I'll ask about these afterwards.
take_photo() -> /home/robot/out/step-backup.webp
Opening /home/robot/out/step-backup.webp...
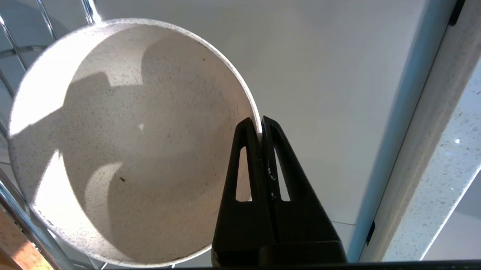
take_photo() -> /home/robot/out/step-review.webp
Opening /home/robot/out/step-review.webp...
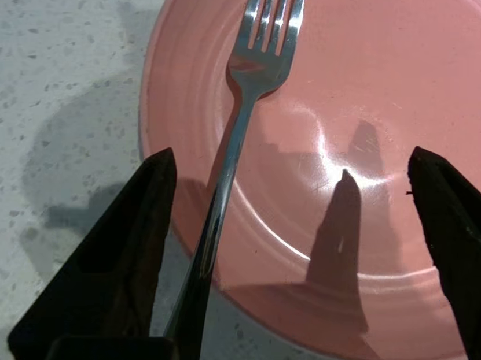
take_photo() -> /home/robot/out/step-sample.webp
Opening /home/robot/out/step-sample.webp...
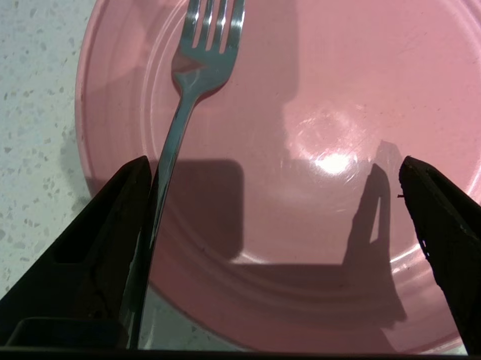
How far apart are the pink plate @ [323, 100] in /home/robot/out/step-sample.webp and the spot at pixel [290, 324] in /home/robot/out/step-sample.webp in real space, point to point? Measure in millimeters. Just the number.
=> 91
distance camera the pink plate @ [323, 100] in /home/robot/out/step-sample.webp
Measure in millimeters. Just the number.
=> 135
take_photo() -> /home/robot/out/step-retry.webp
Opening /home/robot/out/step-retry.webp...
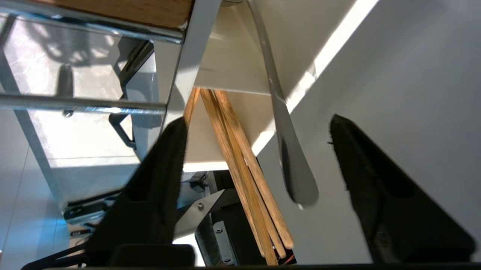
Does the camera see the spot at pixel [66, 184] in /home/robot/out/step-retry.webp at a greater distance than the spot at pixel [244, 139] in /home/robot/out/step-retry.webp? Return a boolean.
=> true
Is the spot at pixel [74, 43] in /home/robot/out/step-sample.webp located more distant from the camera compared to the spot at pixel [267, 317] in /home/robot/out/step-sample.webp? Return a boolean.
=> true
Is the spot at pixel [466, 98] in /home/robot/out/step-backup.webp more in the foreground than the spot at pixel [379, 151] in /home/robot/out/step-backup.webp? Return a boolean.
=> true
